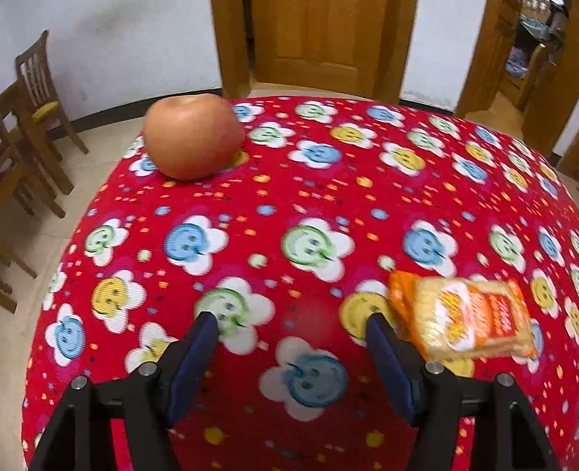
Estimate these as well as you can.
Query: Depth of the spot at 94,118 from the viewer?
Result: About 1403 millimetres
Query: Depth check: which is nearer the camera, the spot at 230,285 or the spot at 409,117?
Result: The spot at 230,285
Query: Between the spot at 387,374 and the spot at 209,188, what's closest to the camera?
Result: The spot at 387,374
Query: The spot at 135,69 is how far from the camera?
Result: About 1132 millimetres
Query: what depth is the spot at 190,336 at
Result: About 93 millimetres
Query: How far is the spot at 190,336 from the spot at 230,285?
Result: About 44 millimetres
